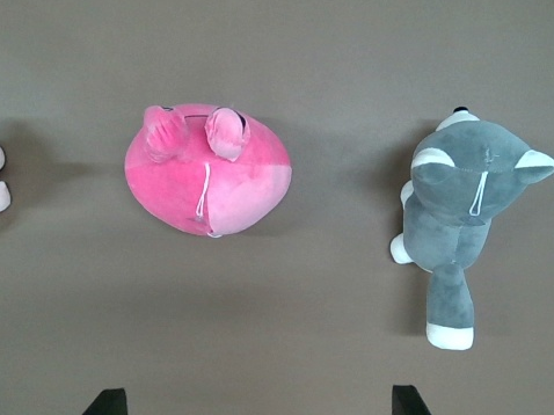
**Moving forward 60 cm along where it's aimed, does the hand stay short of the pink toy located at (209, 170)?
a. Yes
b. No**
b

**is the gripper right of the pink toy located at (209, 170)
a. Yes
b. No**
a

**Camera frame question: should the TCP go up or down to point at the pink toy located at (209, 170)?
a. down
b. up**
b

